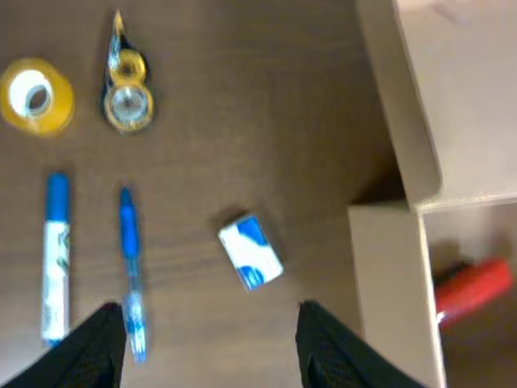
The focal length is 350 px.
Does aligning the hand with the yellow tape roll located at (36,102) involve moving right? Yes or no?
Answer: No
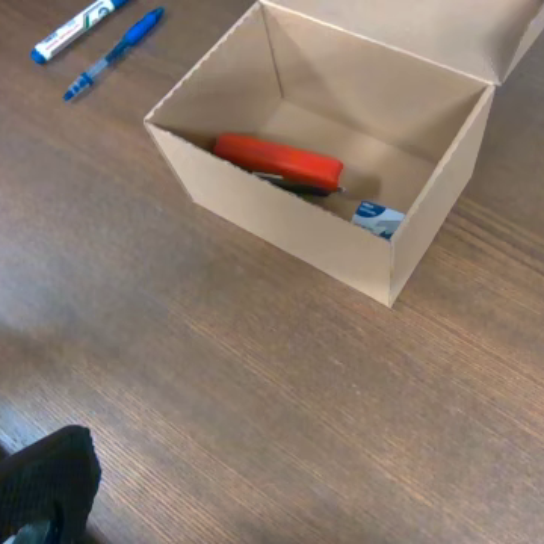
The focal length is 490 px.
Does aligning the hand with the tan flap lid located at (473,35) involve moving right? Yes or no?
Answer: Yes
